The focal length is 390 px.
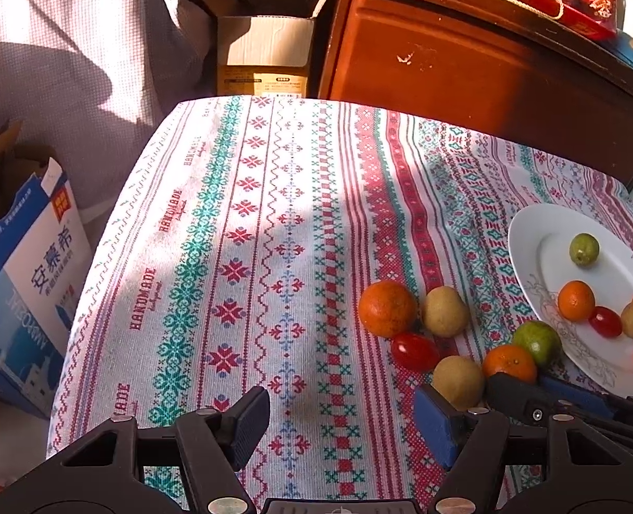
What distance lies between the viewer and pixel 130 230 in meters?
0.23

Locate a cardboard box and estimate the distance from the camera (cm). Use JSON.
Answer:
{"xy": [264, 55], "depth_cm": 46.1}

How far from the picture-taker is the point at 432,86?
0.36 meters

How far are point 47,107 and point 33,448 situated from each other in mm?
449

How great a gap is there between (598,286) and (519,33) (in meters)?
0.25

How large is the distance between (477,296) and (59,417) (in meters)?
0.26

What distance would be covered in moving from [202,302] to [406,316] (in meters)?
0.11

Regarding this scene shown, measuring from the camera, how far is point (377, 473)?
0.518ft

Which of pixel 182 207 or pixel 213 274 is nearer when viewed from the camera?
pixel 213 274

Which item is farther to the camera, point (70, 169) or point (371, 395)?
point (70, 169)

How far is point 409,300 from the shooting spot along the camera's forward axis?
0.664ft

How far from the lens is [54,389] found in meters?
0.41

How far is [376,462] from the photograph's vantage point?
0.16 meters

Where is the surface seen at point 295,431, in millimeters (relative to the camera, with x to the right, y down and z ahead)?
(-10, 79, 164)

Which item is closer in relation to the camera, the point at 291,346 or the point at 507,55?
the point at 291,346

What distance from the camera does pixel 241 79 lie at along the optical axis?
50.2 cm

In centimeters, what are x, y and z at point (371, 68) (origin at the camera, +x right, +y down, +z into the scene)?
(5.2, -19.2, 35.8)

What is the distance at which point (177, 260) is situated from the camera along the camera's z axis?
0.727 ft
